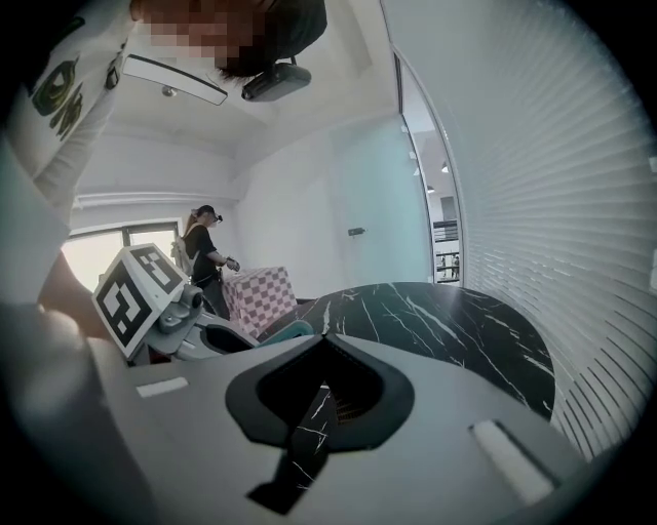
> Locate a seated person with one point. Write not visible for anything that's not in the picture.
not visible
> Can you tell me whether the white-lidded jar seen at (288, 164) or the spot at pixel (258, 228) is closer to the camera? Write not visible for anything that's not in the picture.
not visible
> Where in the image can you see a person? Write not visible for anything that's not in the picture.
(205, 256)
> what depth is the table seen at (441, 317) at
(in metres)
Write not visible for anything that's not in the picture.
0.38 m
